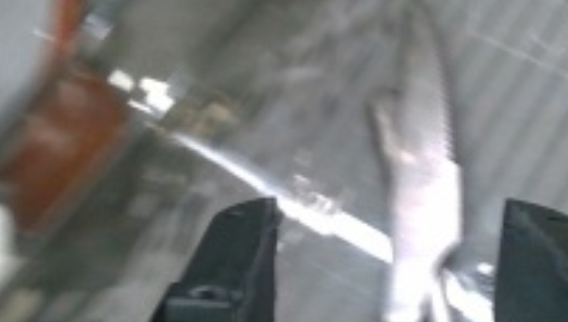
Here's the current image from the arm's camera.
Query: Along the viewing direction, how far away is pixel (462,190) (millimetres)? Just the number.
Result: 189
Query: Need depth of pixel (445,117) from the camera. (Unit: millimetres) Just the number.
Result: 202
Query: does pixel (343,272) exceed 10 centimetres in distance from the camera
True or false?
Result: True.
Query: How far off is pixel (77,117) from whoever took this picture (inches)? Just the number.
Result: 8.9
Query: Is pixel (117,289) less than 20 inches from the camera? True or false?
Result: True.
